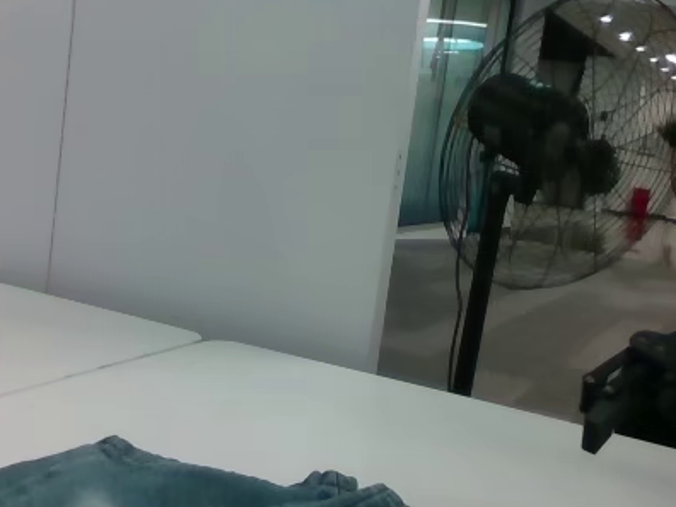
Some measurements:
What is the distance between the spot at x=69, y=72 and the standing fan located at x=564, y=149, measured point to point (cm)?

101.2

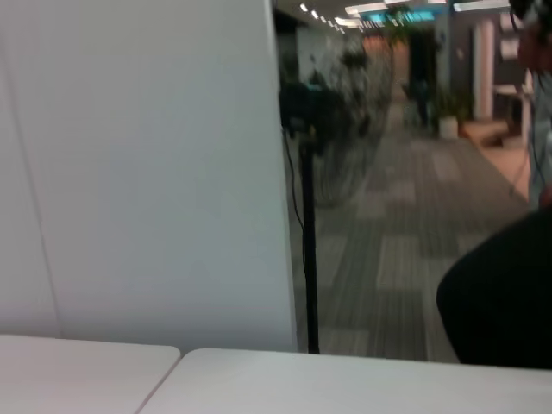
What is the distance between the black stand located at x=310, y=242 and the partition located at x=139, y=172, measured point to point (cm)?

98.0

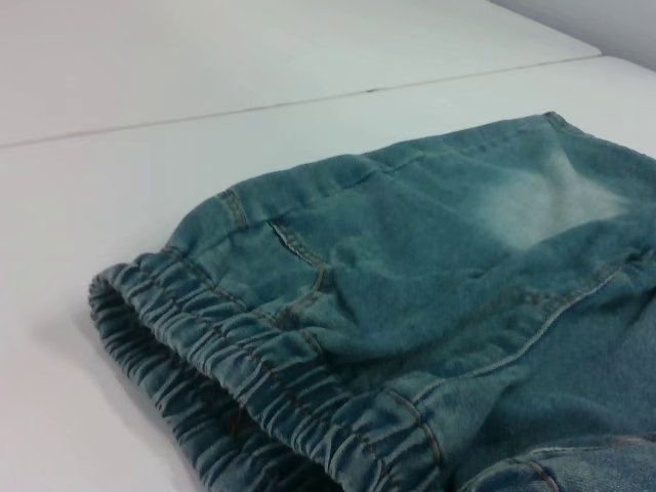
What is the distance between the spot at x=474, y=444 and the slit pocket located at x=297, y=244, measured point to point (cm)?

15.1

